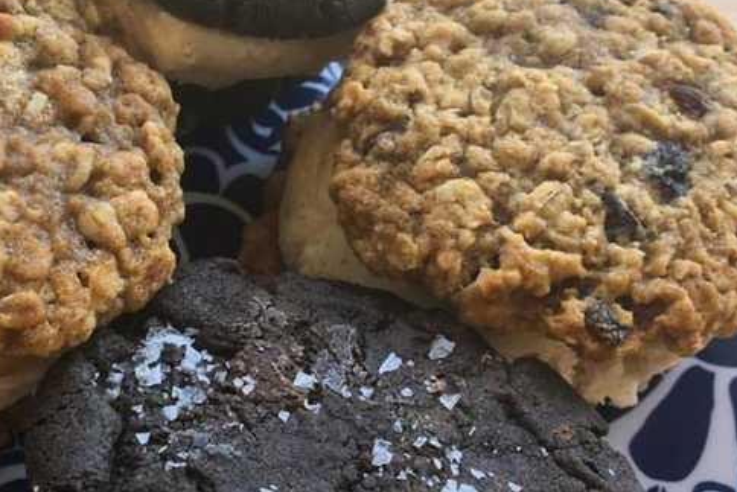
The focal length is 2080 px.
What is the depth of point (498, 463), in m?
0.311
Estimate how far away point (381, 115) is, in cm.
33.7
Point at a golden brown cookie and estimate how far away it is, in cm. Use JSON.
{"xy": [564, 160], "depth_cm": 33.0}
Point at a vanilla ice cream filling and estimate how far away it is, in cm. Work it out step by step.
Location: (343, 264)
Edges: (285, 191), (638, 398)
Span in pixels = sqrt((638 - 285)**2 + (398 - 191)**2) = 409 px
True span ~ 6.9 cm
Distance = focal length * true span / span in pixels = 2080 * 6.9 / 409 = 35.1 cm
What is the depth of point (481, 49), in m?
0.347
